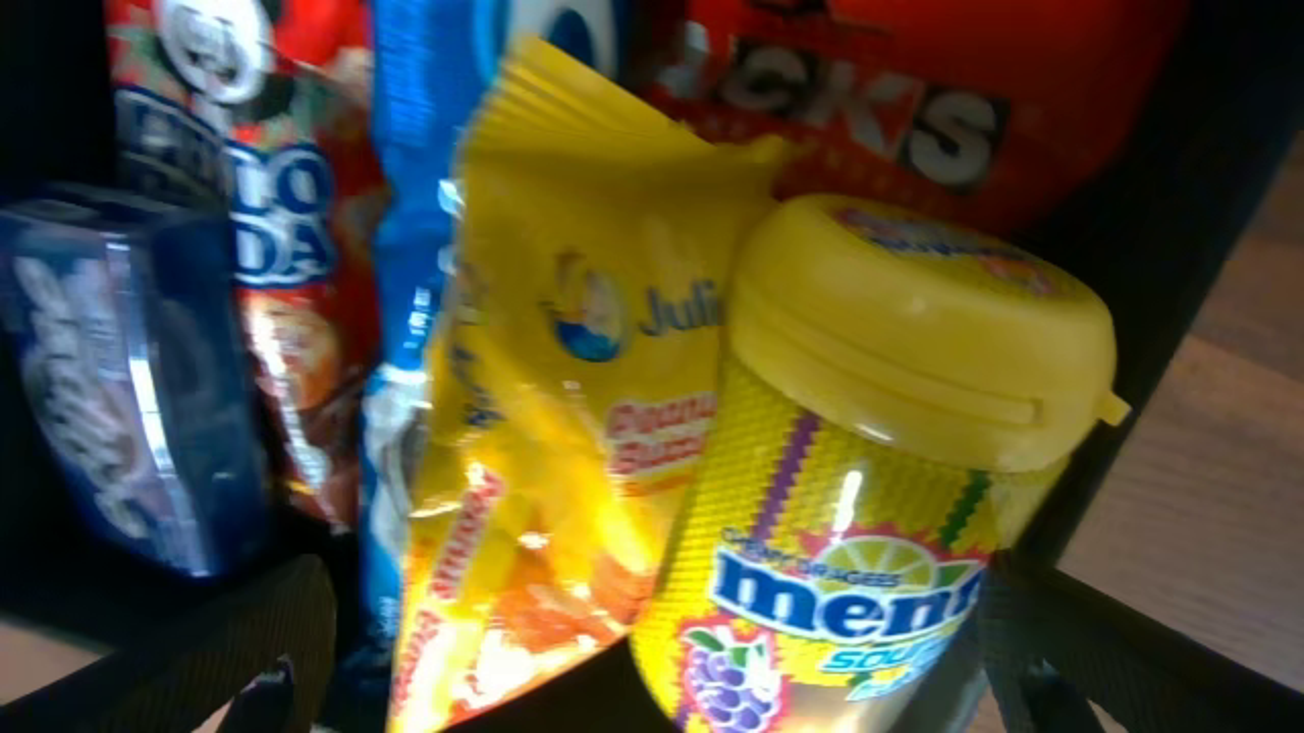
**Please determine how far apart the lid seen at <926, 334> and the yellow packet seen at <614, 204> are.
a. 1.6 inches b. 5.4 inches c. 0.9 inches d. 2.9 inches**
a

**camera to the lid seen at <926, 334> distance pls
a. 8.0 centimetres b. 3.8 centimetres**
a

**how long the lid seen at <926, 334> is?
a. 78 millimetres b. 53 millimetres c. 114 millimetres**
b

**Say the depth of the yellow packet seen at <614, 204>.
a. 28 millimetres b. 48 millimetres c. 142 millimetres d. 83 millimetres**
d

